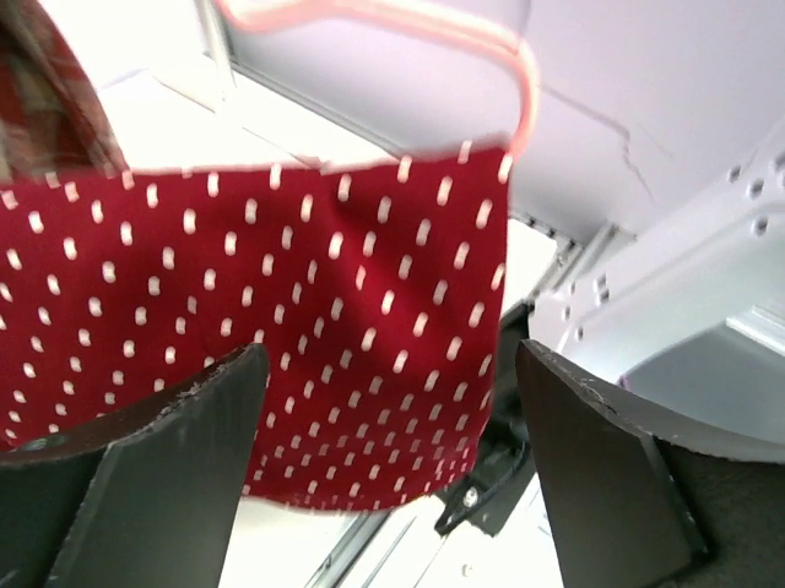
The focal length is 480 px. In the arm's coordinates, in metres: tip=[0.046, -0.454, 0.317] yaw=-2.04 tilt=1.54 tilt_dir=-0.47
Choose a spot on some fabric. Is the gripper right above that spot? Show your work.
Fabric: at (55, 129)
Where the gripper would land: (366, 540)
Error right in the picture ≈ -0.246 m
Error up in the picture ≈ 0.246 m
Picture right, in the arm's axes = (cos(yaw), sin(yaw)) = (cos(-2.04), sin(-2.04)) = (-0.452, -0.892)
Picture up, in the arm's axes = (-sin(yaw), cos(yaw)) = (0.892, -0.452)
Move = error right × picture right + error up × picture up = -0.246 × (-0.452, -0.892) + 0.246 × (0.892, -0.452) = (0.331, 0.108) m
New position = tip + move = (0.046, -0.454) + (0.331, 0.108) = (0.377, -0.346) m
Length of the move = √(0.331² + 0.108²) = 0.348 m
Lined up (within 0.02 m)? 0.348 ≥ 0.02, so no
